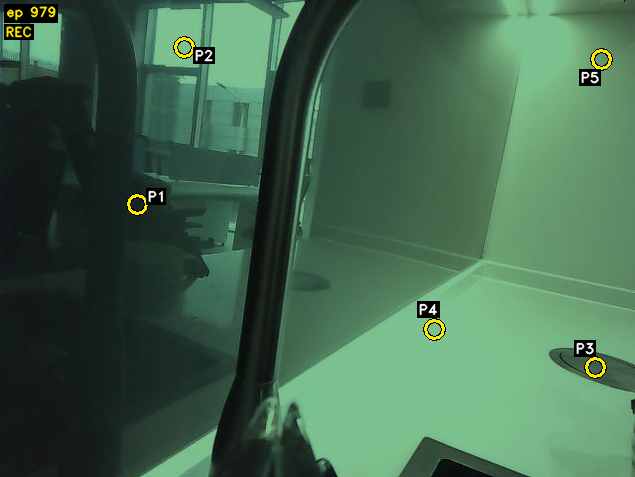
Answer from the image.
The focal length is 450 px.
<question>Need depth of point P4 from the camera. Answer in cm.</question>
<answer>86.0 centimeters</answer>
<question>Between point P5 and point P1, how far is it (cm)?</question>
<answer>120.1 centimeters</answer>
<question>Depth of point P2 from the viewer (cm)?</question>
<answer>27.1 centimeters</answer>
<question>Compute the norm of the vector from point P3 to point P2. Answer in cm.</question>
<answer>78.5 centimeters</answer>
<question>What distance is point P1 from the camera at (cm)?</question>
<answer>26.6 centimeters</answer>
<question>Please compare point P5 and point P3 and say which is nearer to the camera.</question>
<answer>point P3</answer>
